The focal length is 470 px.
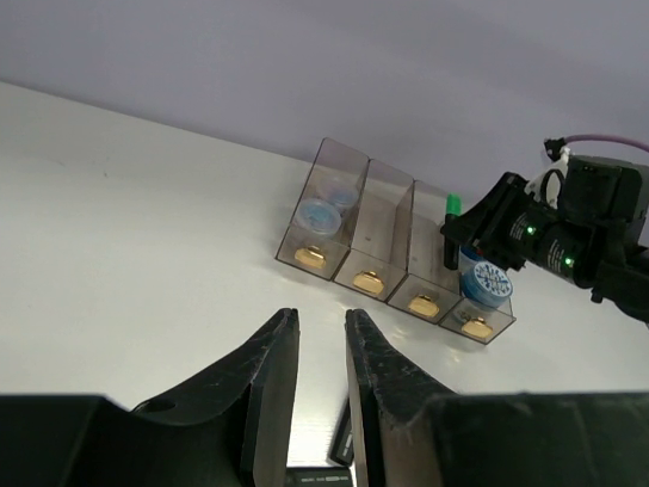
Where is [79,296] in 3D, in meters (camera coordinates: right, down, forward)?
(-0.243, 0.053, 0.466)

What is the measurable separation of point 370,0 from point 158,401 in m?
0.635

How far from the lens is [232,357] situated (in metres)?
0.101

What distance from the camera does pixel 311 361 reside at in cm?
51.3

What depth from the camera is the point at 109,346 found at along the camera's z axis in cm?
44.2

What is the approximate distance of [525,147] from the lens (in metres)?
0.795

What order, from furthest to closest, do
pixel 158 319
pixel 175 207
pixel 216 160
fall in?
pixel 216 160 > pixel 175 207 > pixel 158 319

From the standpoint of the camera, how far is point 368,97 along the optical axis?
0.705 m

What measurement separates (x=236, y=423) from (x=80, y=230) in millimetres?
520

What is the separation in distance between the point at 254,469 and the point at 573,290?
0.852 meters

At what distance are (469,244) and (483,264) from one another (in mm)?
100

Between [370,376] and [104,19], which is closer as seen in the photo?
[370,376]

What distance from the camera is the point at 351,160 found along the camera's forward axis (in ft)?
2.381

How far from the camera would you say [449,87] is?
27.72 inches

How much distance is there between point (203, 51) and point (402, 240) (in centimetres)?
37.0

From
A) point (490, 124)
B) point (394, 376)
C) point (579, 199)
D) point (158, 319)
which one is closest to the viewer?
point (394, 376)

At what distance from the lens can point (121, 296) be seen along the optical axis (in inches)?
18.99

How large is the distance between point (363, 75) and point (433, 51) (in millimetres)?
103

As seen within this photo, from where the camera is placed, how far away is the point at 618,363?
2.329ft

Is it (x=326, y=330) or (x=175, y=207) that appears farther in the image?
(x=175, y=207)

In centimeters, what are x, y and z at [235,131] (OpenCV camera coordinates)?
(-13.6, -17.0, 72.8)

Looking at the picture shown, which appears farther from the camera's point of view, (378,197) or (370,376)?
(378,197)

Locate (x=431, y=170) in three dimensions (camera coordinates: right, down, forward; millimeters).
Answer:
(186, -127, 812)
